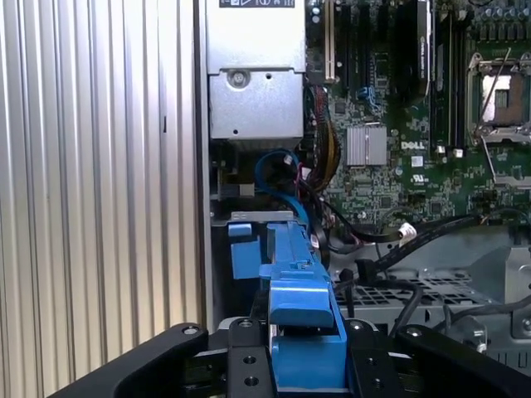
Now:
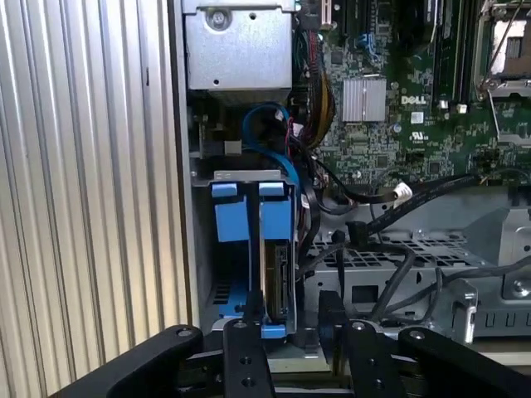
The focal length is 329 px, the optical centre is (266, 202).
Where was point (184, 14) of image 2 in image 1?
[209, 75]
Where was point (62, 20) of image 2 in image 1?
[91, 75]
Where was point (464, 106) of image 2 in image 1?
[460, 151]
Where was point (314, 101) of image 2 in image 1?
[322, 147]
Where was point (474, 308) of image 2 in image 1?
[484, 345]
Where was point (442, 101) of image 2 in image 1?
[439, 146]
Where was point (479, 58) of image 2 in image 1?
[471, 108]
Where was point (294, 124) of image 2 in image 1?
[303, 168]
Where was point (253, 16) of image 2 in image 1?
[269, 76]
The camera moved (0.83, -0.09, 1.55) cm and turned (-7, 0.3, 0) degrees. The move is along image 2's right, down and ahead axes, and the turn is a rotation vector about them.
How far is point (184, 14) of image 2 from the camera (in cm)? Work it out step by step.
In image 1: (209, 75)
Lens distortion: small
Without the rotation = (209, 75) rotated by (7, -0.3, 0) degrees = (204, 26)
Shift in x = 204 - 184 = 20 px
Pixels from centre = 204 - 266 = -62 px
Depth = (focal length * move right - pixels from centre * move ahead) / shift = (329 * 0.83 - (-62) * 1.55) / 20 = (273.07 - (-96.1)) / 20 = 369.17 / 20 = 18.5 cm
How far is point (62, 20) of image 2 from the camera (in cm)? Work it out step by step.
In image 1: (91, 75)
Lens distortion: small
Without the rotation = (91, 75) rotated by (7, -0.3, 0) degrees = (79, 26)
Shift in x = 79 - 62 = 17 px
Pixels from centre = 79 - 266 = -187 px
Depth = (focal length * move right - pixels from centre * move ahead) / shift = (329 * 0.83 - (-187) * 1.55) / 17 = (273.07 - (-289.85)) / 17 = 562.92 / 17 = 33.1 cm
